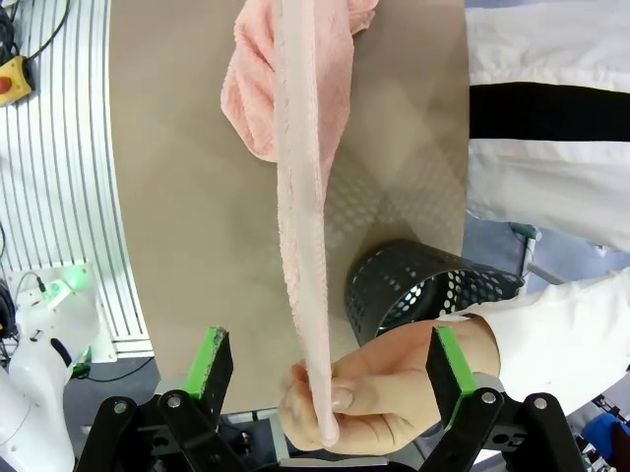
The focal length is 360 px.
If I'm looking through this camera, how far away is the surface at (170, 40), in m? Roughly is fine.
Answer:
0.4m
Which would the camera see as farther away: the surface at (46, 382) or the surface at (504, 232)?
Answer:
the surface at (504, 232)
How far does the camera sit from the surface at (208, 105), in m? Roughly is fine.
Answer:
0.5m
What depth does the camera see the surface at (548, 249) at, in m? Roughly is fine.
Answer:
1.9m
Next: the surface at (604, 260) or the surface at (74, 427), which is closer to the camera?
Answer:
the surface at (74, 427)
